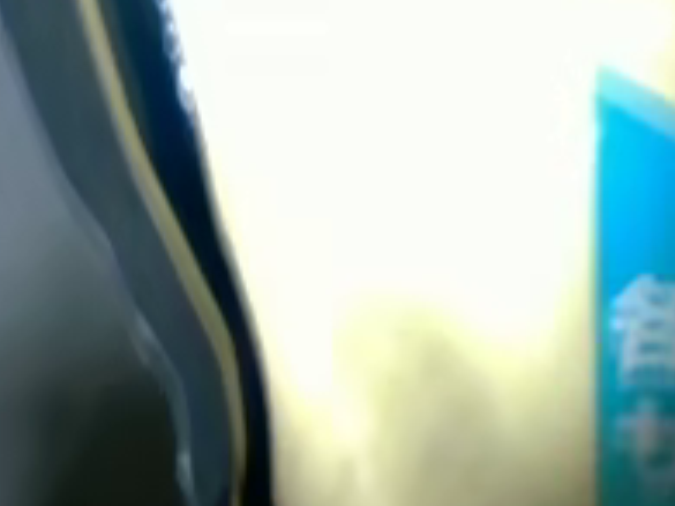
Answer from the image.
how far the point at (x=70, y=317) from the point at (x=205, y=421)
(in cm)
about 1.3 cm

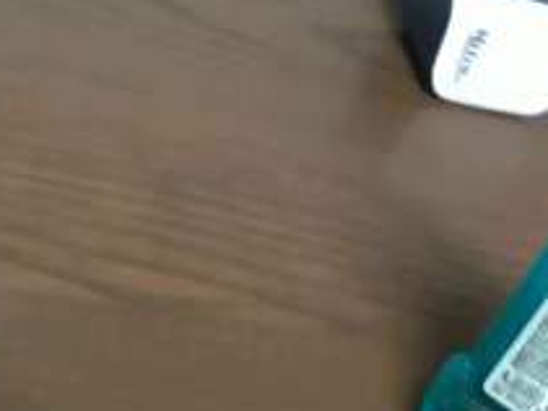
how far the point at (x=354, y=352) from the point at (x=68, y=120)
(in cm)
about 16.4 cm

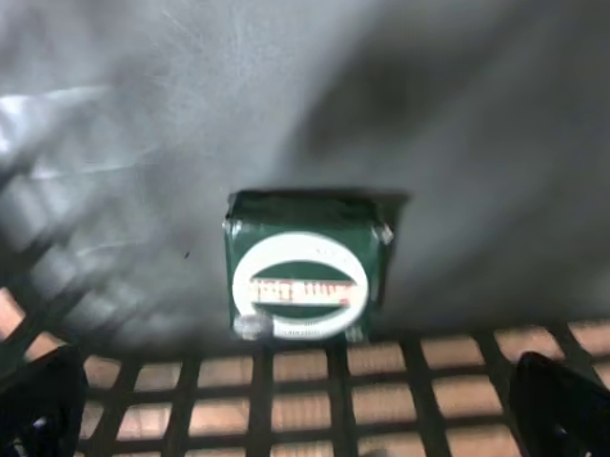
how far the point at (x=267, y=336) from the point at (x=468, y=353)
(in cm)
about 9.5 cm

